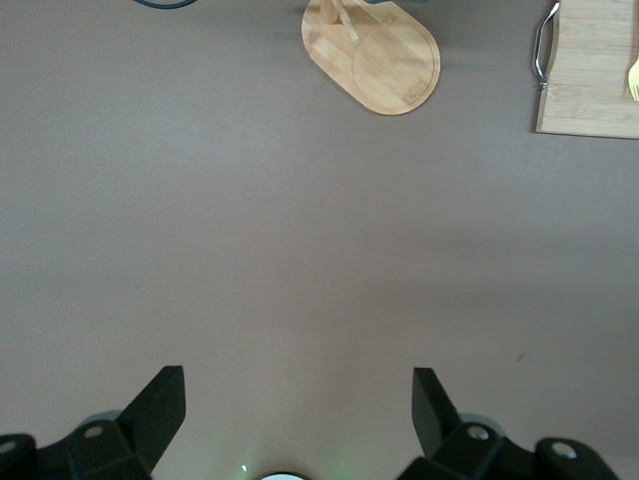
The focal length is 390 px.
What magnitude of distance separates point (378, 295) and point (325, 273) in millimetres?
93

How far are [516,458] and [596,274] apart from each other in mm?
640

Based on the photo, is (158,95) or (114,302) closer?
(158,95)

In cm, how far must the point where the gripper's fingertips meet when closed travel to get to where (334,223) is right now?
46.1

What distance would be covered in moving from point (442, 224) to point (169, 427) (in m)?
0.539

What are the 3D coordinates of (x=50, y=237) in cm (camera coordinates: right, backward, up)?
(-45.0, -63.4, 1.1)

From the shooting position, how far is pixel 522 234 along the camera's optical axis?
60.6 cm

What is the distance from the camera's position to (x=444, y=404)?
12.2 centimetres

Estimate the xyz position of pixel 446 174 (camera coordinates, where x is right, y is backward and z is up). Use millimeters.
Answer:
(191, -595, 107)

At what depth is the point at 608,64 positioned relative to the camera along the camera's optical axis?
54.6 cm

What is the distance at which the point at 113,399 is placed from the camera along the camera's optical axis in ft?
2.228

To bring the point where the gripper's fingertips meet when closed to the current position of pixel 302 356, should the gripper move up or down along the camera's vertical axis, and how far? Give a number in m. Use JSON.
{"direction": "down", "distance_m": 0.127}

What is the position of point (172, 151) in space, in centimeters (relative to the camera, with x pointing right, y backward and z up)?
(-23.6, -60.4, 14.5)

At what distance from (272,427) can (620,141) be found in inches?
28.52

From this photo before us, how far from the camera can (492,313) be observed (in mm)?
629

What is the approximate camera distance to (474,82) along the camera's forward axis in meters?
0.571

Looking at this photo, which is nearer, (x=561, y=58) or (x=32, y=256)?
(x=561, y=58)

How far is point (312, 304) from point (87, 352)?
0.402m

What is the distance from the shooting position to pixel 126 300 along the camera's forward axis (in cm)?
64.7

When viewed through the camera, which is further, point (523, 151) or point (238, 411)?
point (238, 411)

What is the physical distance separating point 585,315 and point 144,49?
31.90 inches

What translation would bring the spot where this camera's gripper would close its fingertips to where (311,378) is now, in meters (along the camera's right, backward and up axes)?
(-0.010, -0.495, -0.166)

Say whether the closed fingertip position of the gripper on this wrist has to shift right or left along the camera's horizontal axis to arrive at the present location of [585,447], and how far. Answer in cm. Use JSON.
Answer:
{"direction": "right", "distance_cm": 7.7}

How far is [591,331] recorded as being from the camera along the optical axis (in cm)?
62.8

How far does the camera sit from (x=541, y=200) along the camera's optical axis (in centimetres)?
59.6
